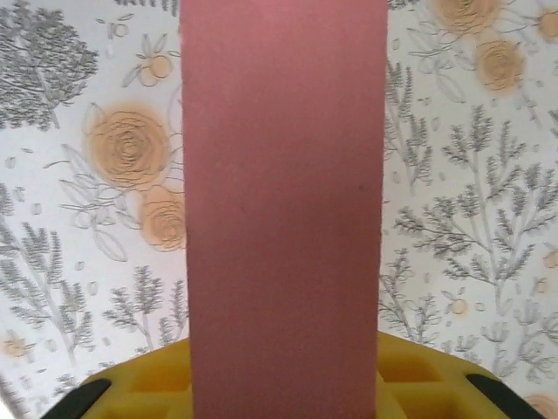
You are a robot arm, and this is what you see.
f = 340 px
Q: Find the distance between the spot at pixel (518,139) and the camera. Reply in plain English.
A: The distance between the lens and the spot at pixel (518,139) is 19.4 centimeters.
Q: How far from the paper box near (284,192) is the spot at pixel (469,292)? Reply in plain English.
A: Taking depth into account, the spot at pixel (469,292) and the paper box near (284,192) are 19.3 centimeters apart.
Q: Can you tell me whether the paper box near (284,192) or the spot at pixel (119,271) is closer to the camera? Reply in plain English.
A: Looking at the paper box near (284,192) and the spot at pixel (119,271), what sits nearer the lens is the paper box near (284,192).
Q: camera to the spot at pixel (112,44) distance pls
Reply in plain English.
A: The z-distance from the camera to the spot at pixel (112,44) is 16.3 centimeters.
Q: Report the point-to-point distance between the spot at pixel (518,139) and the spot at pixel (112,44). Reply in plain English.
A: Taking depth into account, the spot at pixel (518,139) and the spot at pixel (112,44) are 22.3 centimeters apart.
Q: Judging by depth only, is the spot at pixel (17,306) nearer to the viewer than the spot at pixel (469,292)? True or false?
A: True.
